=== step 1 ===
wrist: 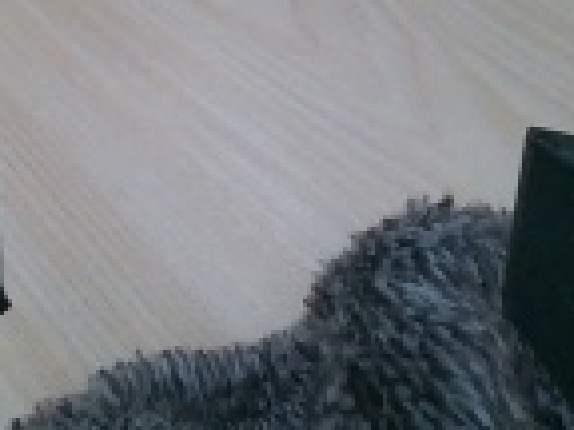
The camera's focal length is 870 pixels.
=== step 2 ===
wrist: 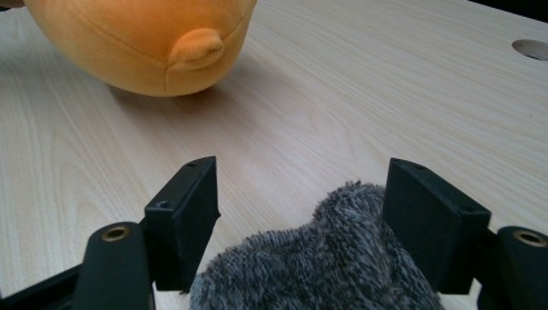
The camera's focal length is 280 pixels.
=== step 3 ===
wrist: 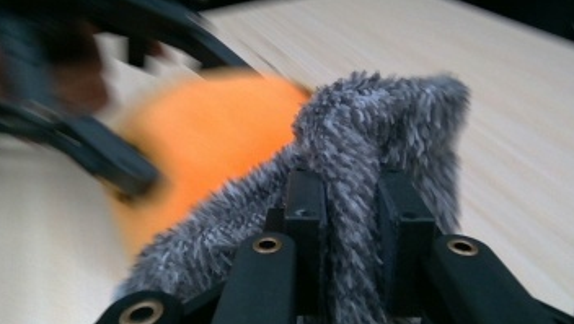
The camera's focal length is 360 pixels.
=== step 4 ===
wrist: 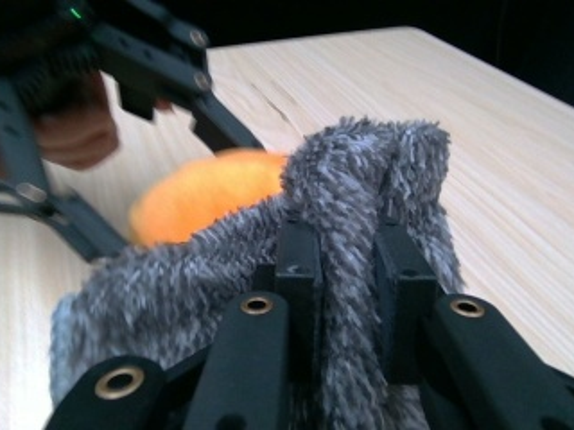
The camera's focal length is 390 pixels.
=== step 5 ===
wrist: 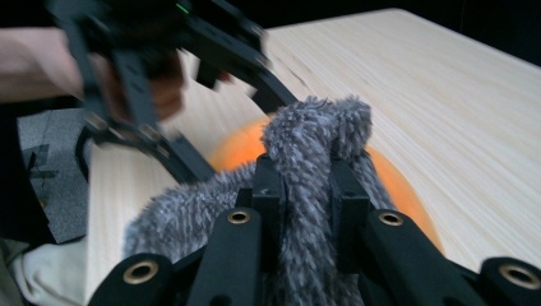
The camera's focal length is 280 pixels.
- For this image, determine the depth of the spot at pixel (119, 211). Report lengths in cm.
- 23.3cm
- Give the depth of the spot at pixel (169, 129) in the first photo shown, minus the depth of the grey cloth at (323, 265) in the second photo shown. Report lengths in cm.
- 7.9cm
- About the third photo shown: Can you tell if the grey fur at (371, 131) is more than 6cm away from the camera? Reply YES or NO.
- YES
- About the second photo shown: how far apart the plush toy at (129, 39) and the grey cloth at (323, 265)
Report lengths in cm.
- 16.4cm
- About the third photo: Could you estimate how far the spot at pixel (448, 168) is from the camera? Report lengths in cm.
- 10.0cm
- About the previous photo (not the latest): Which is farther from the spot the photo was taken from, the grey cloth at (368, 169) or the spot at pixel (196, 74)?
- the spot at pixel (196, 74)
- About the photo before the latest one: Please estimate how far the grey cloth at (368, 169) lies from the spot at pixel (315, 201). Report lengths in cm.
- 1.5cm
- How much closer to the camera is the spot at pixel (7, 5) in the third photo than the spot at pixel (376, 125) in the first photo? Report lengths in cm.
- 6.0cm
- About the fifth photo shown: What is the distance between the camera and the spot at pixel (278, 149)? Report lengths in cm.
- 8.7cm
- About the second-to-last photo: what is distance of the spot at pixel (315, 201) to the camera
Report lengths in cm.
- 9.0cm
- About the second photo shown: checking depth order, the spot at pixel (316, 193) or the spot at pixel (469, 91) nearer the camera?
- the spot at pixel (316, 193)
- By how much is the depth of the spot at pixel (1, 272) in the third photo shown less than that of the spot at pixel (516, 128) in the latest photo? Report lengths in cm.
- 9.3cm
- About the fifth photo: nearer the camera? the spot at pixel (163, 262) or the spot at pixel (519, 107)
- the spot at pixel (163, 262)
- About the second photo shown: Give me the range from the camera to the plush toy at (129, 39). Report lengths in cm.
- 16.5cm
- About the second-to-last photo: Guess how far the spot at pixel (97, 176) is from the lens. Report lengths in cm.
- 31.2cm
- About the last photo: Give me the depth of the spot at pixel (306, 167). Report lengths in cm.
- 8.2cm
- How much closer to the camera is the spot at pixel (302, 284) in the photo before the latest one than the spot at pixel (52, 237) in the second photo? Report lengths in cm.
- 9.4cm
